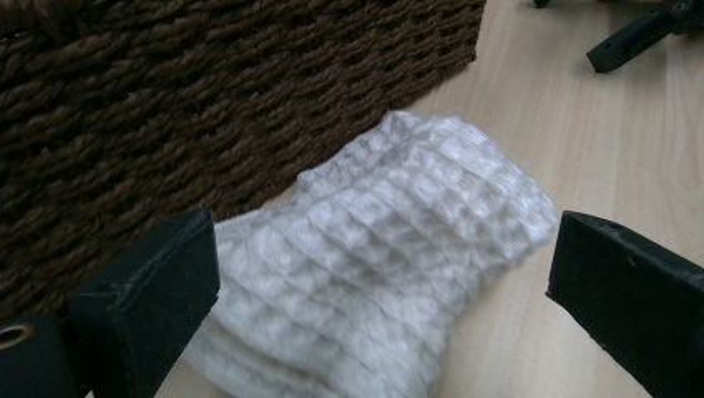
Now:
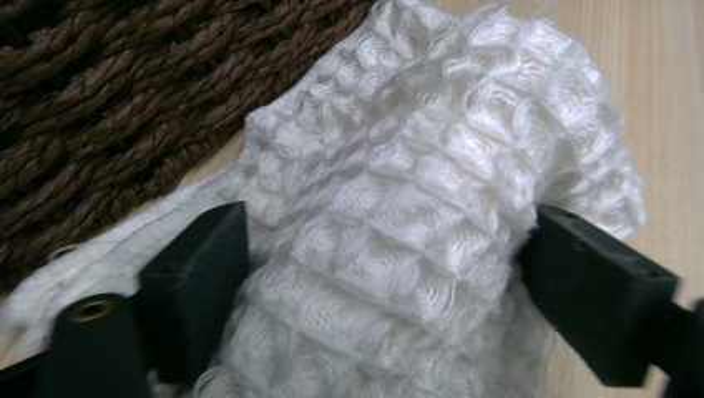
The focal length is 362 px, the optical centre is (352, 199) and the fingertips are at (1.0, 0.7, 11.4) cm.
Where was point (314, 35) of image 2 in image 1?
[348, 125]
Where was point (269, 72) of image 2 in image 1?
[320, 145]
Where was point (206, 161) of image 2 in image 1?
[277, 195]
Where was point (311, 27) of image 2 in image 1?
[346, 120]
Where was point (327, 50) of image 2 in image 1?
[353, 138]
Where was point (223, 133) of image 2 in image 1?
[290, 179]
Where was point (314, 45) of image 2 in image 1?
[348, 130]
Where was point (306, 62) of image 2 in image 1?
[342, 140]
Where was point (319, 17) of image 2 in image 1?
[352, 115]
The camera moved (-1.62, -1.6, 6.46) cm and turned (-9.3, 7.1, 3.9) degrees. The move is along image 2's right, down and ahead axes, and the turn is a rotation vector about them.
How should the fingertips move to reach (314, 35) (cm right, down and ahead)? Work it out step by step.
Same point in image 1: (348, 125)
Lens distortion: small
Corrected for the turn = (348, 125) rotated by (9.3, -7.1, -3.9) degrees = (294, 62)
Disparity in y = 62 - 35 = 27 px
Pixels from centre = 62 - 199 = -137 px
Depth = (focal length * move down - pixels from centre * move ahead) / disparity = (362 * (-1.6) - (-137) * 6.46) / 27 = (-579.2 - (-885.02)) / 27 = 305.82 / 27 = 11.3 cm
Right of the camera = (x - centre x) * depth / focal length = (314 - 352) * 11.3 / 362 = -1.2 cm
Down from the camera = (y - centre y) * depth / focal length = (35 - 199) * 11.3 / 362 = -5.1 cm
Offset = (right, down, depth) - fingertips = (-1.2, -5.1, 11.3) - (1.0, 0.7, 11.4) = (-2.2, -5.8, -0.1) cm
Would the fingertips close on that exact spot? no
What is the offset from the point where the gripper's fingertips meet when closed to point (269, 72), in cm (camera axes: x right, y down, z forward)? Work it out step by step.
Same point in image 1: (320, 145)
Lens distortion: small, but the shift is too small to rely on once the turn is undone
Estimated depth: about 10.9 cm
Right of the camera = (x - centre x) * depth / focal length = (269 - 352) * 10.9 / 362 = -2.5 cm
Down from the camera = (y - centre y) * depth / focal length = (72 - 199) * 10.9 / 362 = -3.8 cm
Offset = (right, down, depth) - fingertips = (-2.5, -3.8, 10.9) - (1.0, 0.7, 11.4) = (-3.5, -4.5, -0.5) cm
Would the fingertips close on that exact spot? no
